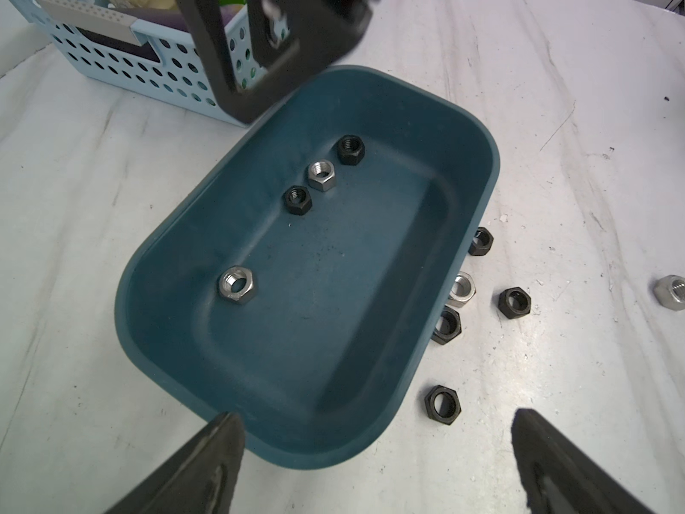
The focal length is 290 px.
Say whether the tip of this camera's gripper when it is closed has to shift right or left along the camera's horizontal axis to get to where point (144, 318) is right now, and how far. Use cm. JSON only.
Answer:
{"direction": "left", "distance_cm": 11.2}

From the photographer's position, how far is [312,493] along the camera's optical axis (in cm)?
17.6

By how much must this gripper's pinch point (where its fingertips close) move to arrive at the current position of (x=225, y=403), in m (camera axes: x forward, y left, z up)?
(0.076, 0.074, -0.028)

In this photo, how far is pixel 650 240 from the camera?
0.790 ft

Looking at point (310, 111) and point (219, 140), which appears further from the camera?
point (219, 140)

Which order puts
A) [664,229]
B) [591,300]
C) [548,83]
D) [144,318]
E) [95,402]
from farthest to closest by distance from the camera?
[548,83], [664,229], [591,300], [95,402], [144,318]

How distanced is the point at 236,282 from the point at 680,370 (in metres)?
0.34

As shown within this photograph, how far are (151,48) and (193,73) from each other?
3.0 centimetres

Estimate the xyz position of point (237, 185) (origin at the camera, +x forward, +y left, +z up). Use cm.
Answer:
(20.3, 7.0, 4.6)

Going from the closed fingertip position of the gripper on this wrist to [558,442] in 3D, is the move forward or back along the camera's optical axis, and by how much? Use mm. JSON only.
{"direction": "back", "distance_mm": 25}

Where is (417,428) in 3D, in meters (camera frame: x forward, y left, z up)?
(0.188, -0.050, -0.107)

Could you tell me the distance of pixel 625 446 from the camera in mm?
182

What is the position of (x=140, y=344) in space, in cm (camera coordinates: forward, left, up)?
(14.9, 9.8, -4.0)

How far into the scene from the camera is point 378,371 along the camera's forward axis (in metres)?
0.20

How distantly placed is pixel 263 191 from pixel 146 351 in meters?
0.13

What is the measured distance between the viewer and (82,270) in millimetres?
230

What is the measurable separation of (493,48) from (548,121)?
11.8cm

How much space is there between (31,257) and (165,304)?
139 millimetres

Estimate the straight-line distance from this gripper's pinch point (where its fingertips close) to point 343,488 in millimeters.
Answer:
115

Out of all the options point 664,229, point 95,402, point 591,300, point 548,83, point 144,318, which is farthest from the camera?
point 548,83

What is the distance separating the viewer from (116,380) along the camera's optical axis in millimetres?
201

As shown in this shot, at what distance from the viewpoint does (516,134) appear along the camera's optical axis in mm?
286

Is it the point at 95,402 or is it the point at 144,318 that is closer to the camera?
the point at 144,318

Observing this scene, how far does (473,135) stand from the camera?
207 mm

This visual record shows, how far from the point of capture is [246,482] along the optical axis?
17.8cm

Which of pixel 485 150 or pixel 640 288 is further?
pixel 640 288

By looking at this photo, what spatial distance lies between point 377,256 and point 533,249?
13.7 centimetres
